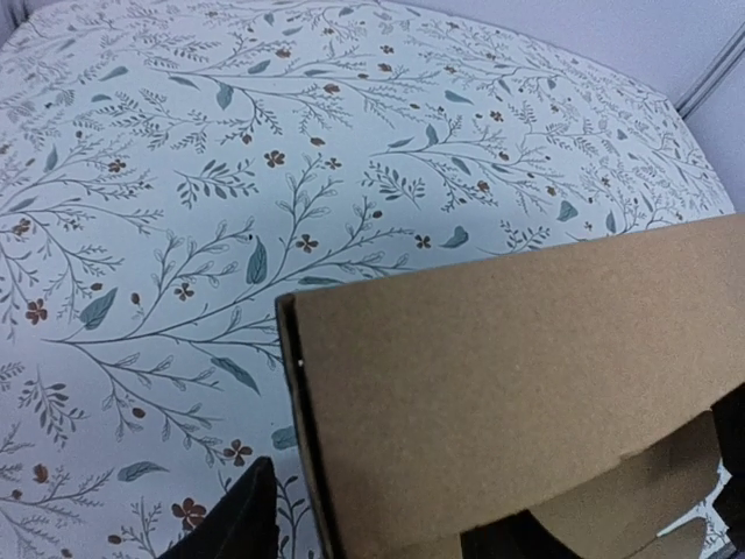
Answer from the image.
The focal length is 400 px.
If the photo were rotated a quarter turn counterclockwise, would the box seen at (x=533, y=393) end up nearer the top or bottom? Top
To set a cup down as far from the box seen at (x=533, y=393) as possible, which side of the image should it go on, left or right? Left
Would the floral cloth seen at (x=211, y=157) appear on the left or right if this photo were shown mirrored? Right
